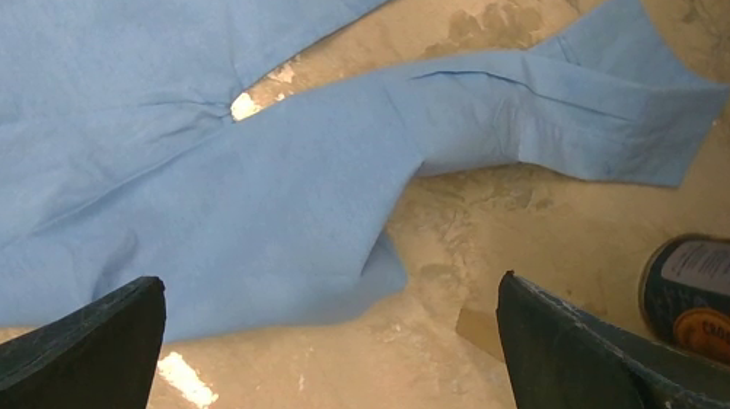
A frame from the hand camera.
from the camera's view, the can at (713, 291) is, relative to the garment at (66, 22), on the right.
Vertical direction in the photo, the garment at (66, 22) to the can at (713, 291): down.
